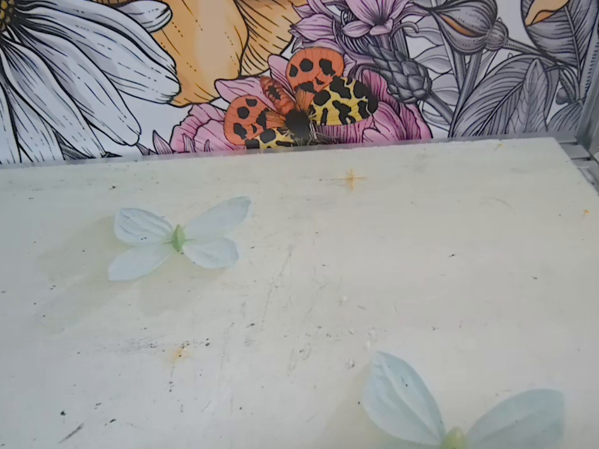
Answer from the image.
the surface at (244, 226) depth from viewpoint (inches): 13
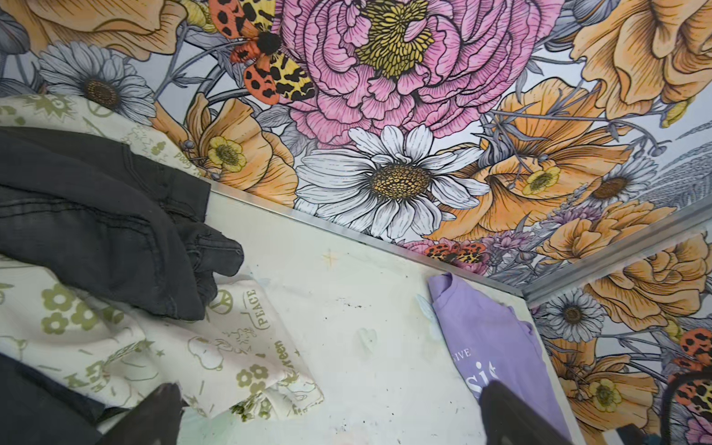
the surface at (173, 437) depth from viewpoint (inches): 3
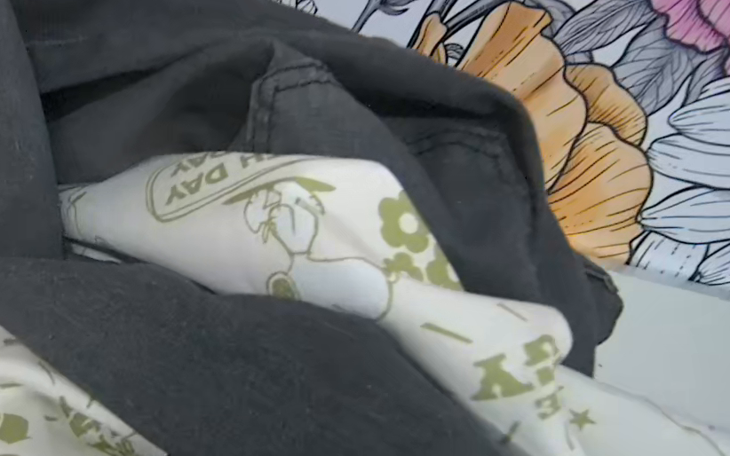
the surface at (642, 105) depth from viewpoint (inches): 19
